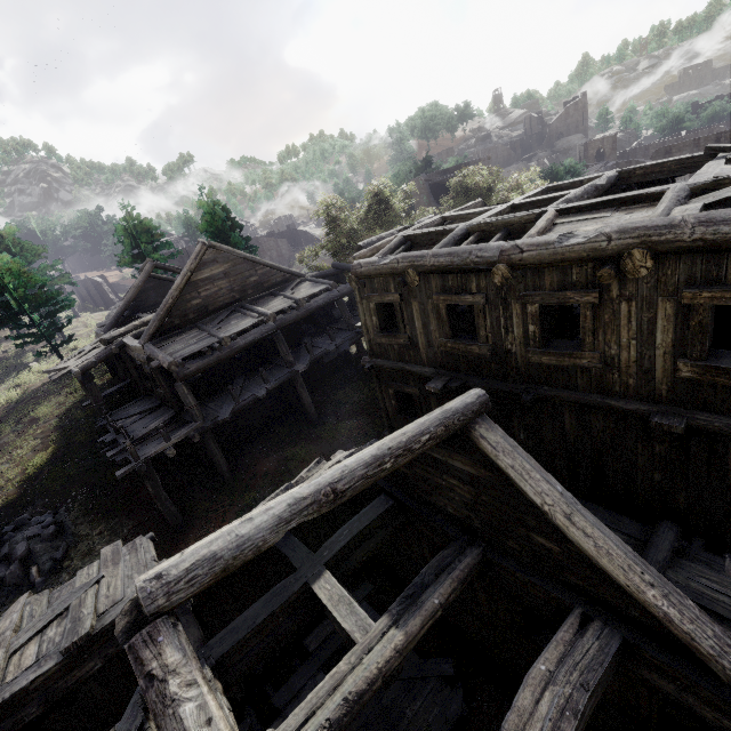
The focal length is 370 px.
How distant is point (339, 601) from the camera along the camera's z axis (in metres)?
6.27

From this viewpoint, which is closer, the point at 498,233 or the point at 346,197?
the point at 498,233

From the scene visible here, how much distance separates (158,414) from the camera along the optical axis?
1641 cm

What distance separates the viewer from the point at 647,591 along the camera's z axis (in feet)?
14.5

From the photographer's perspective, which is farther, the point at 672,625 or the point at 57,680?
the point at 57,680

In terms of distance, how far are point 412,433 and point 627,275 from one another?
4.05 metres

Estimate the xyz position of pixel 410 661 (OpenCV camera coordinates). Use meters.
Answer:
(1.18, 7.73, 9.53)

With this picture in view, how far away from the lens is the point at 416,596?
611 cm

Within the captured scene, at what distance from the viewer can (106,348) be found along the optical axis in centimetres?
1788

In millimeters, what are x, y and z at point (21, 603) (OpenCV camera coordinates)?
(-8104, 5604, 8602)

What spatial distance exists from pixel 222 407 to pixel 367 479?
12.2m

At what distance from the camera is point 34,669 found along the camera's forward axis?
6.59 meters

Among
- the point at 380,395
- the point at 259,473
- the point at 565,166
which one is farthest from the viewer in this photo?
the point at 565,166

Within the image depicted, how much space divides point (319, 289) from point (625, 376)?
46.8 ft

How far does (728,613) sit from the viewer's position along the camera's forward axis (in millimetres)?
5023

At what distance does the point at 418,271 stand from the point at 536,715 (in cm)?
759

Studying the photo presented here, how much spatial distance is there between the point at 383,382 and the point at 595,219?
6680 mm

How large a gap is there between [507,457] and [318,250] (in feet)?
71.3

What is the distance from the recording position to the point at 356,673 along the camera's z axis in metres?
5.23

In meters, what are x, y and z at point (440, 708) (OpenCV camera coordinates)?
(1.79, 8.21, 8.74)

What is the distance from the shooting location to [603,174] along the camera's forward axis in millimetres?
10680

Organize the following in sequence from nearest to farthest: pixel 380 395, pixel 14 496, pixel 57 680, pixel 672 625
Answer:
pixel 672 625 → pixel 57 680 → pixel 380 395 → pixel 14 496

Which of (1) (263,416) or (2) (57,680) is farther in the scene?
(1) (263,416)
